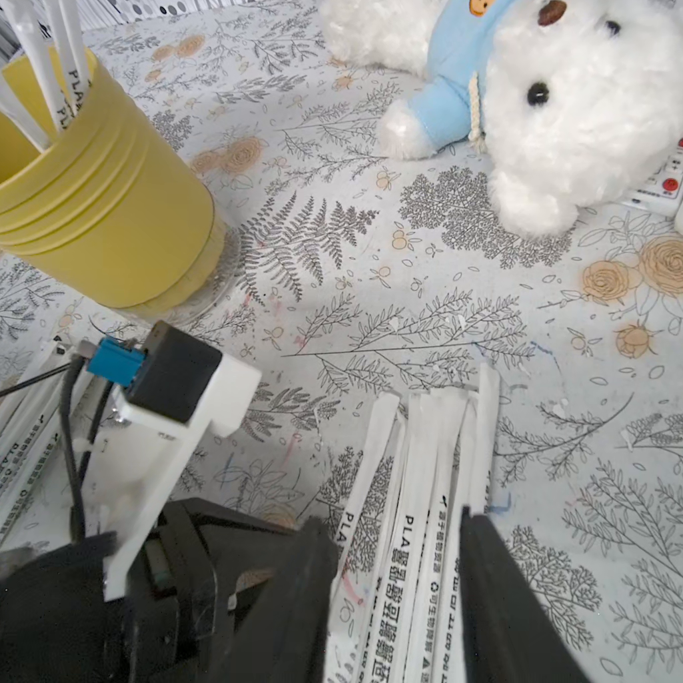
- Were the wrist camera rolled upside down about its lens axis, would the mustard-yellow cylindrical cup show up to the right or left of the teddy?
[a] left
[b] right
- b
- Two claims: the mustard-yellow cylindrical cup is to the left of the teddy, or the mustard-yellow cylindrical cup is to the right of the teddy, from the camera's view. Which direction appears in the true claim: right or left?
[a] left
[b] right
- a
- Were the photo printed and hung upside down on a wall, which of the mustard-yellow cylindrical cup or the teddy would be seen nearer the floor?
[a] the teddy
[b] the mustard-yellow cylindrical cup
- a
